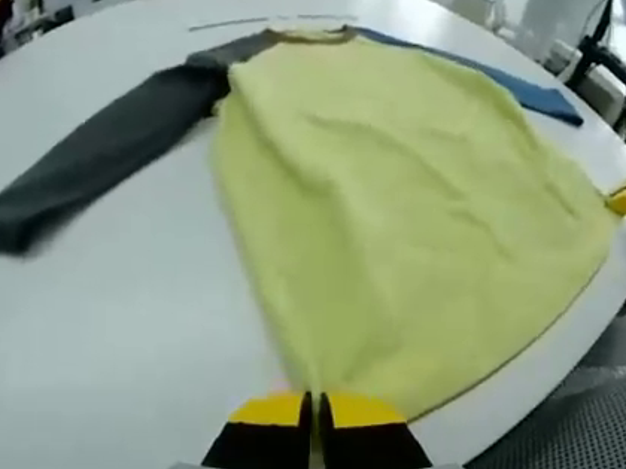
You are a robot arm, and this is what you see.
pixel 538,247 depth estimate = 18.0cm.
depth reading for pixel 546,230 = 19.0cm.
line length pixel 500,103 to pixel 288,268 = 30.4cm.
pixel 500,103 depth estimate = 28.8cm.
depth of pixel 152,456 = 10.1cm.
shallower of pixel 351,423 and pixel 117,241 = Pixel 351,423.
